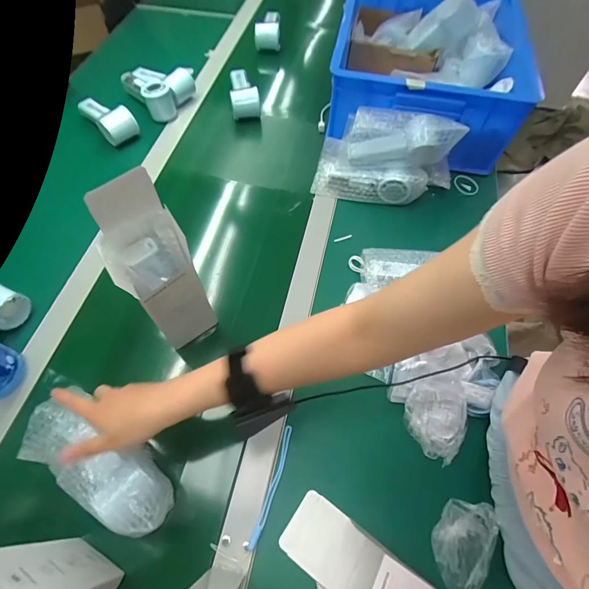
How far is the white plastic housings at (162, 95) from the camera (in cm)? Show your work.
Opposite edges: (122, 84), (195, 85)
Real size ≈ 15.6 cm
Size in the image = √((195 − 122)² + (85 − 84)²) = 73 px
Focal length ≈ 360 px
Distance = focal length × real size ÷ size in the image = 360 × 15.6 ÷ 73 = 76.9 cm
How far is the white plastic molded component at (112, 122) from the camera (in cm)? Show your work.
Opposite edges: (88, 97), (129, 140)
Real size ≈ 11.7 cm
Size in the image = √((129 − 88)² + (140 − 97)²) = 59 px
Distance = focal length × real size ÷ size in the image = 360 × 11.7 ÷ 59 = 71.4 cm
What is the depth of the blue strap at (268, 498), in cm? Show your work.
Opposite edges: (291, 426), (249, 551)
Real size ≈ 16.1 cm
Size in the image = √((291 − 249)² + (551 − 426)²) = 132 px
Distance = focal length × real size ÷ size in the image = 360 × 16.1 ÷ 132 = 43.9 cm
